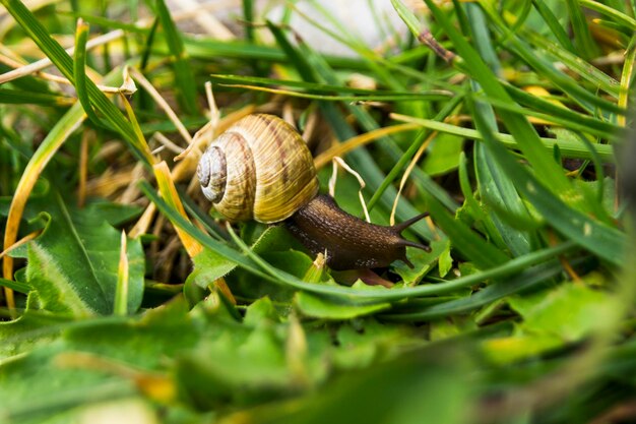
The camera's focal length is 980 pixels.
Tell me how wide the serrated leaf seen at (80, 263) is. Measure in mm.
22 millimeters

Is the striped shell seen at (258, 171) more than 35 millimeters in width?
no

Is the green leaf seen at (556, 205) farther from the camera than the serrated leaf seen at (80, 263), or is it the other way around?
the serrated leaf

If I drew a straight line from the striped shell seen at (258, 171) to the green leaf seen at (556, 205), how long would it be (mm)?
67 millimeters

